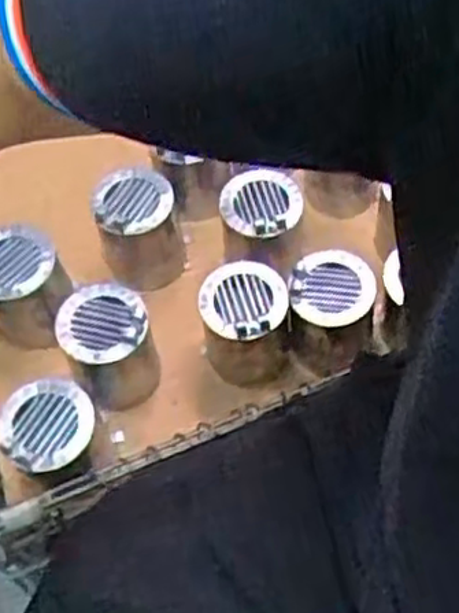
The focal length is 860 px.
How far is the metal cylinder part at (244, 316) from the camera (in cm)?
89.6
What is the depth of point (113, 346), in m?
0.838
